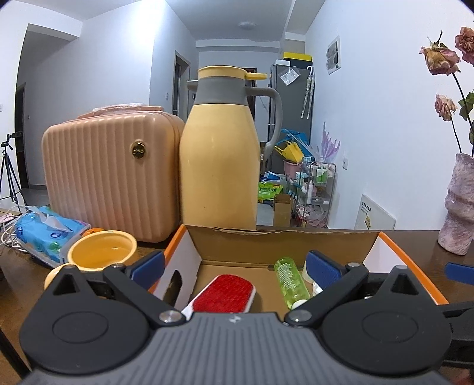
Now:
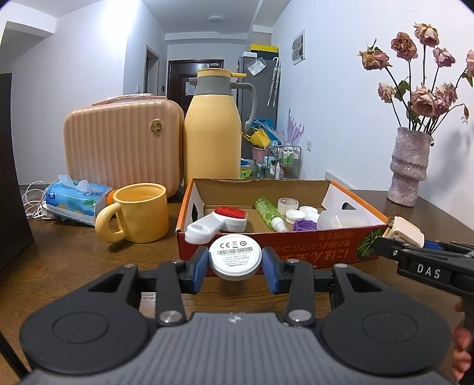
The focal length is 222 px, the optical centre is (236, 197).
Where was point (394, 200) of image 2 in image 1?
[446, 247]
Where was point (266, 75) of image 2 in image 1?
[300, 86]
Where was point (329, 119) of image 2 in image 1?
[367, 135]
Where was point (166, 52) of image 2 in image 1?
[198, 59]
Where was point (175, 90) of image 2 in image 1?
hidden
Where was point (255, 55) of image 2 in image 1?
[288, 63]
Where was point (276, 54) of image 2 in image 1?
[310, 63]
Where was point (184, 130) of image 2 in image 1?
[179, 153]
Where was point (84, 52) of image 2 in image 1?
[110, 56]
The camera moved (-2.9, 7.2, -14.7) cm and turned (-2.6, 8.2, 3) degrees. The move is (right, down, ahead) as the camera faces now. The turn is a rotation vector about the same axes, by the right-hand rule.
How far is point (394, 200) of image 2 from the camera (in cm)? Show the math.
Match in image 1: (446, 247)
Lens distortion: too large to triangulate
Estimated depth ≈ 57.8 cm
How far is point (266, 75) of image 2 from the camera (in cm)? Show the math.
Match in image 1: (300, 86)
Lens distortion: too large to triangulate
Estimated depth ≈ 270.2 cm
